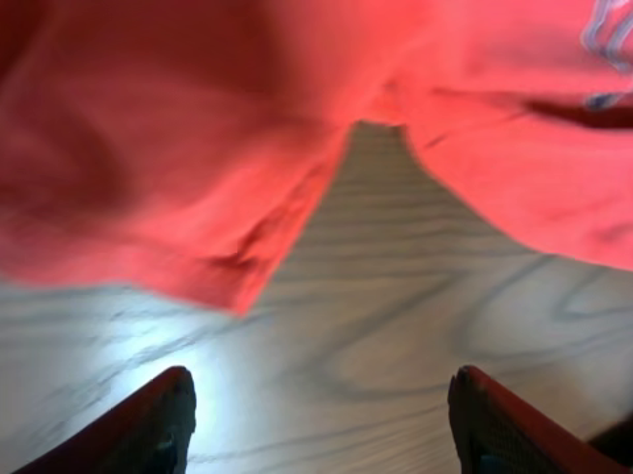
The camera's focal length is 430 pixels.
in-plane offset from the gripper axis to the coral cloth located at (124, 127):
left 5.5 centimetres, up 4.8 centimetres
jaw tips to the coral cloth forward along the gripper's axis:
5.0 centimetres
